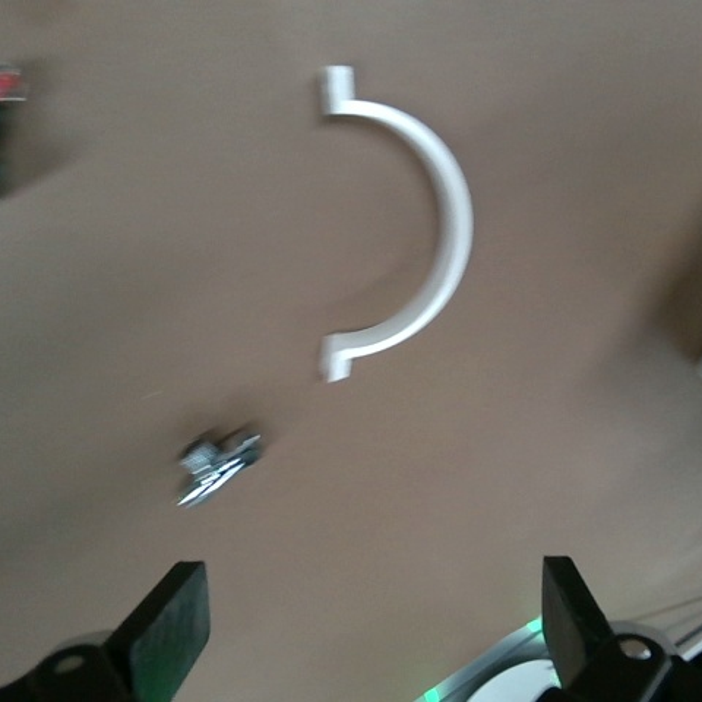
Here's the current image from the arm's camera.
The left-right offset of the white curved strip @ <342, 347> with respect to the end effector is 3.8cm left.
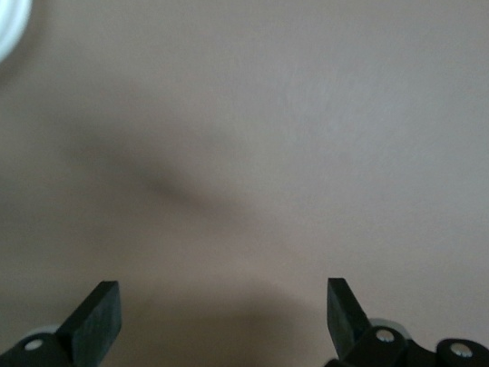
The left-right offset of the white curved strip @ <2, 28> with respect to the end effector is 16.8cm left.
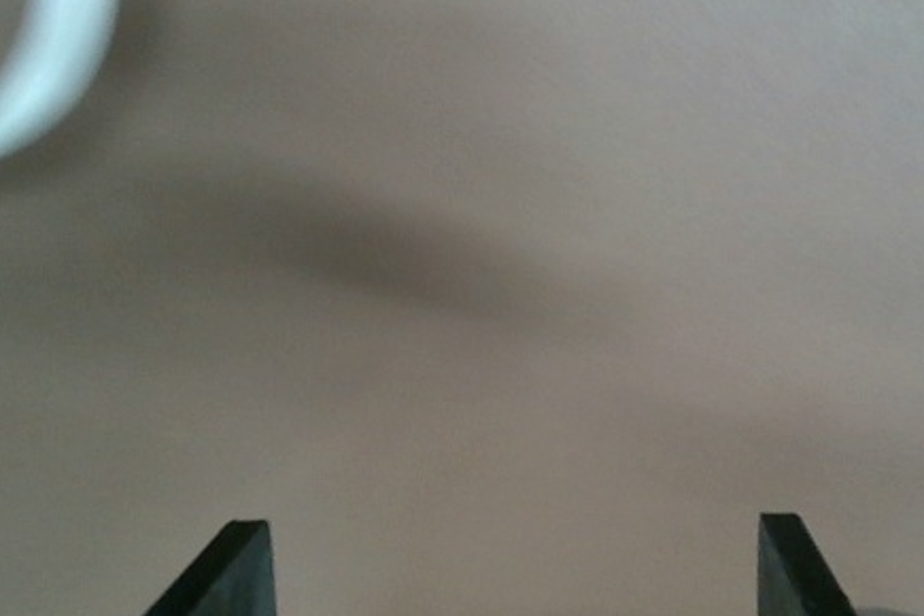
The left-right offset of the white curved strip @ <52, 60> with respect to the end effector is 14.6cm left.
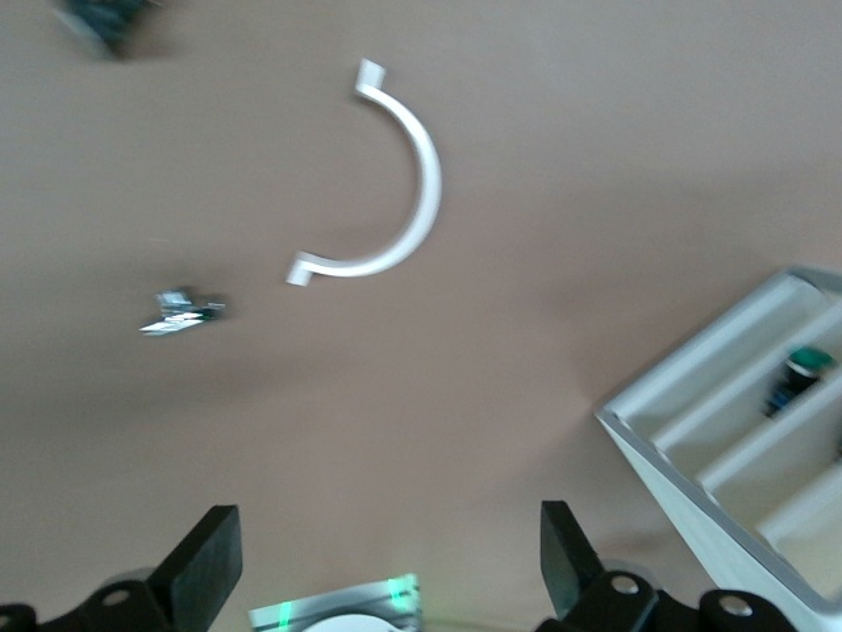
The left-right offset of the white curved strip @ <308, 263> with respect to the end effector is 9.3cm left.
